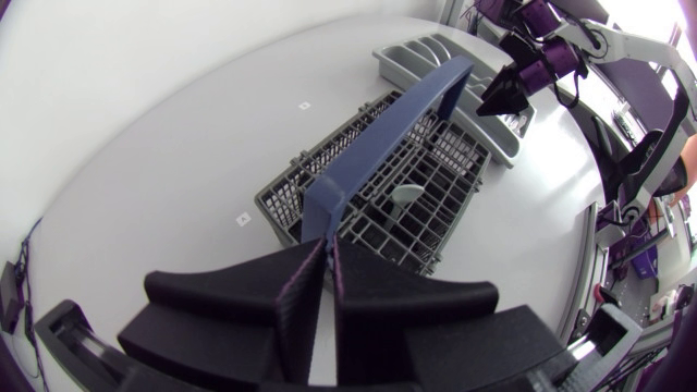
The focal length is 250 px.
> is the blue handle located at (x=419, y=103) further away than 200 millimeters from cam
No.
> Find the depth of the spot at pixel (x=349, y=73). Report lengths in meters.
0.503 meters.
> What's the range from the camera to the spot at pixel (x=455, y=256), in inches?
11.8 inches.
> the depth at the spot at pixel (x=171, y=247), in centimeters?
27.9 centimeters.
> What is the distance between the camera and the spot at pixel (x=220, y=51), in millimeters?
493 millimeters.
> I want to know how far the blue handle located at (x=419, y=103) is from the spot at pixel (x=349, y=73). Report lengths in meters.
0.415 meters.
